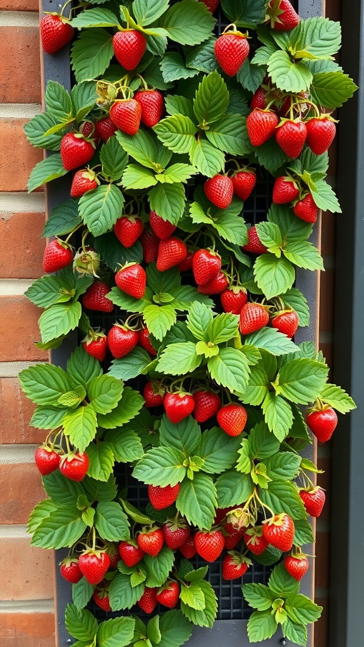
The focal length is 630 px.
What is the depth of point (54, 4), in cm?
57.1
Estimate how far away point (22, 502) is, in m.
0.68
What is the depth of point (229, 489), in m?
0.58
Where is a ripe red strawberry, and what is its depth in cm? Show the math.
Pixel: (231, 52)
Opposite edges: (229, 76), (233, 31)
Apparent size = sqrt((233 - 229)**2 + (76 - 31)**2) = 45 px
Actual size ~ 3.8 cm
Depth = focal length * actual size / apparent size = 630 * 3.8 / 45 = 53.2 cm
